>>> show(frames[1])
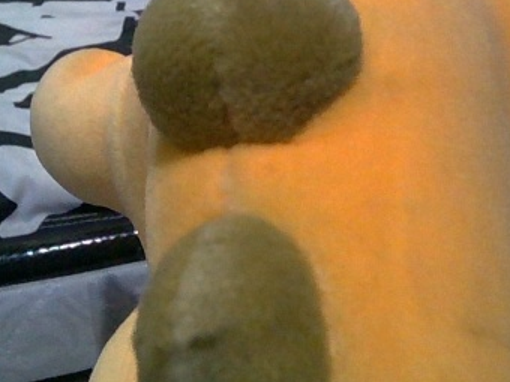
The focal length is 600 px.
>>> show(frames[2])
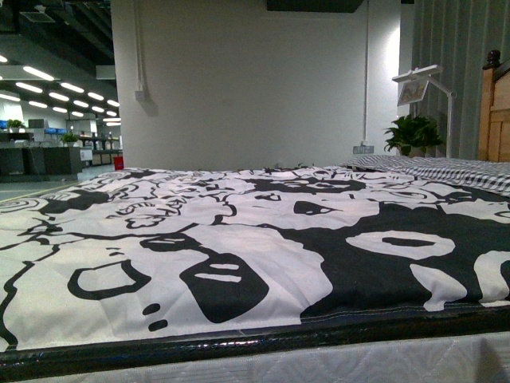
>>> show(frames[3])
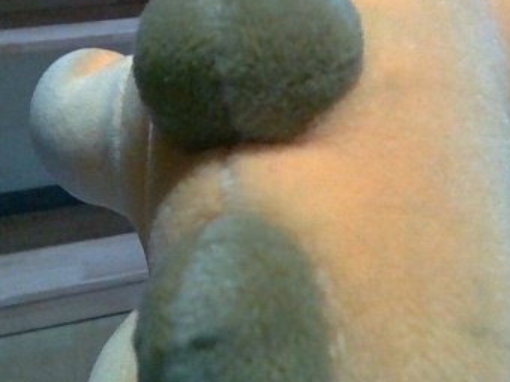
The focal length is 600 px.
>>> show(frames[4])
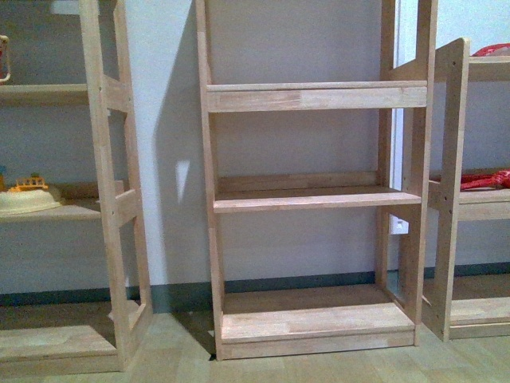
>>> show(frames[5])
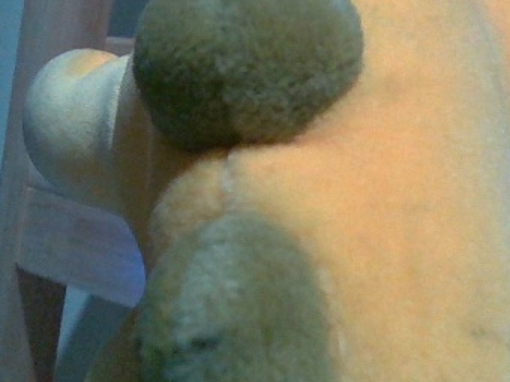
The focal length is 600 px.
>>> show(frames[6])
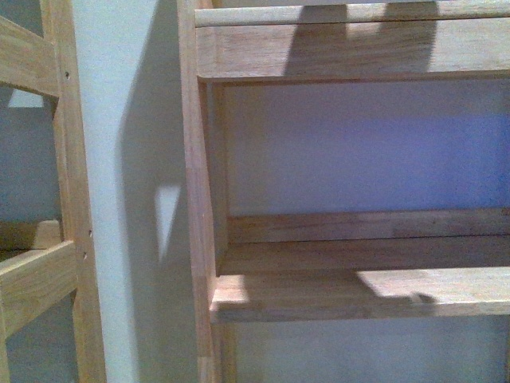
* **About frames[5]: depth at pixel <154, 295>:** 0.063 m
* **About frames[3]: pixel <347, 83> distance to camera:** 0.066 m
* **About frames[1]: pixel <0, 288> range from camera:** 0.287 m
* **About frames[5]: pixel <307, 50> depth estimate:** 0.064 m
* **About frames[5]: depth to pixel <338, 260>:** 0.063 m
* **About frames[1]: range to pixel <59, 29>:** 0.574 m
